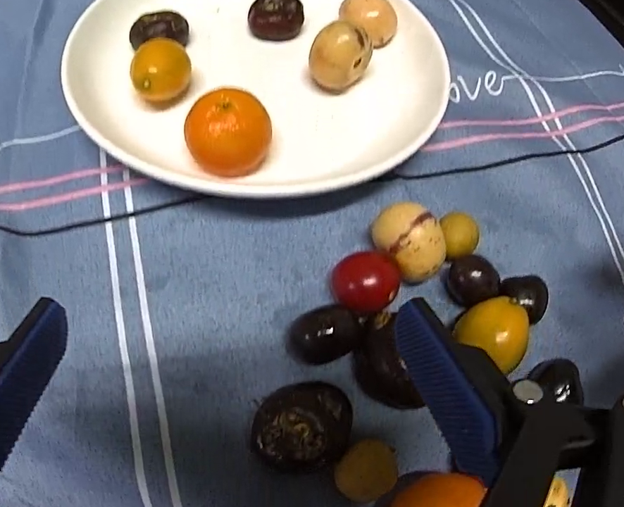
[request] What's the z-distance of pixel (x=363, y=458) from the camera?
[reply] Close to 6.6 in.
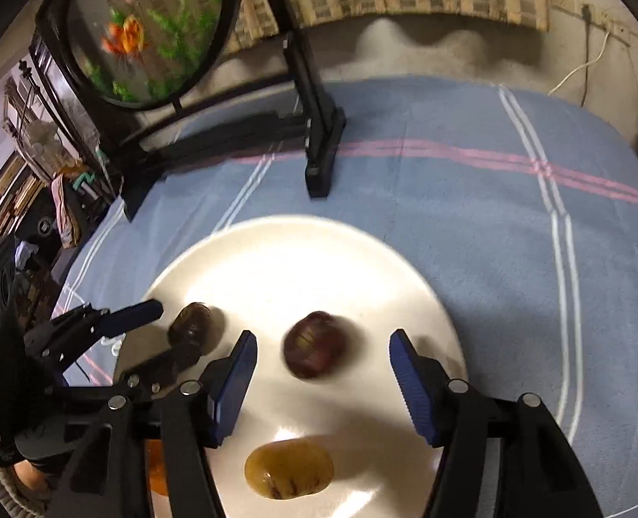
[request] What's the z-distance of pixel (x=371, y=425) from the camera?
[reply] Close to 5.0 in.
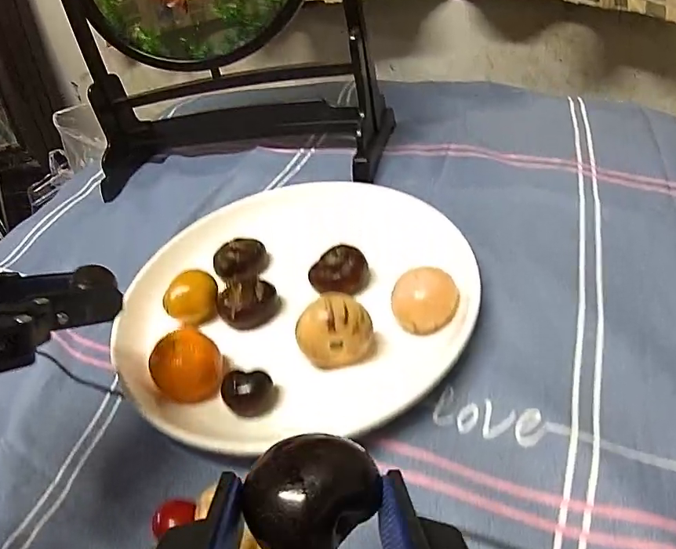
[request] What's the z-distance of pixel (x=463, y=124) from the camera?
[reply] Close to 20.5 in.
